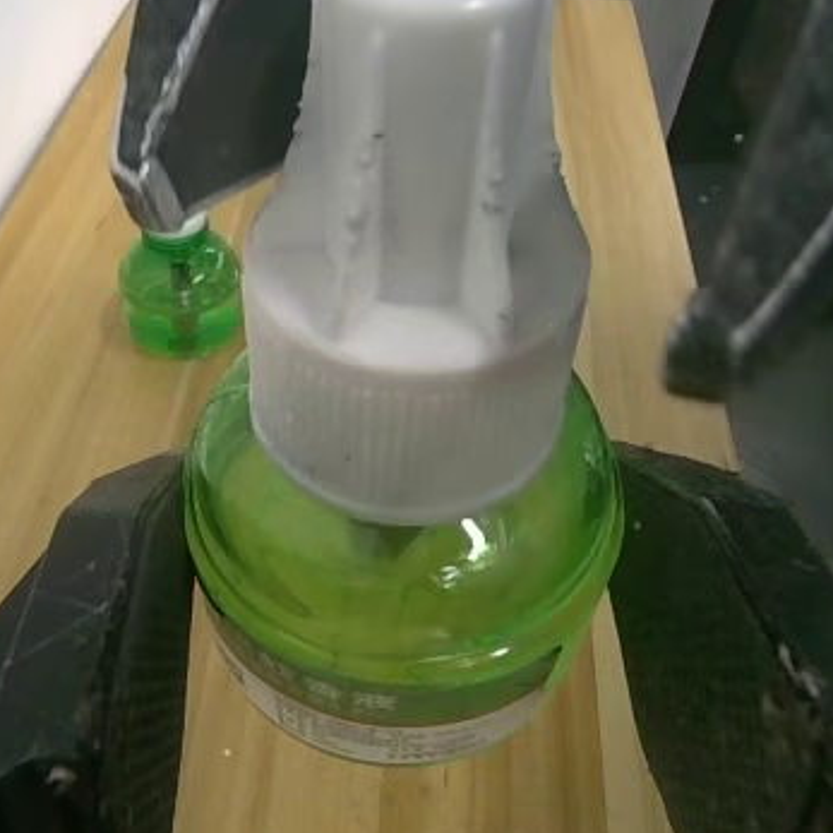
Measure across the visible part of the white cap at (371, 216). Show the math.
Actual size ≈ 2.1 cm
Endpoints: (260, 216), (574, 216)
Apparent size = 574 − 260 = 314 px
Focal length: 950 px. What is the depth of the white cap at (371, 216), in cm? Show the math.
Depth = focal length × actual size / apparent size = 950 × 2.1 / 314 = 6.4 cm
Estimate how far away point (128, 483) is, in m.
0.083
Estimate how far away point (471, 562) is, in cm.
7.3
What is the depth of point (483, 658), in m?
0.075
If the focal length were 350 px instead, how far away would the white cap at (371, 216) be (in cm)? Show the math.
Depth = focal length × actual size / apparent size = 350 × 2.1 / 314 = 2.3 cm
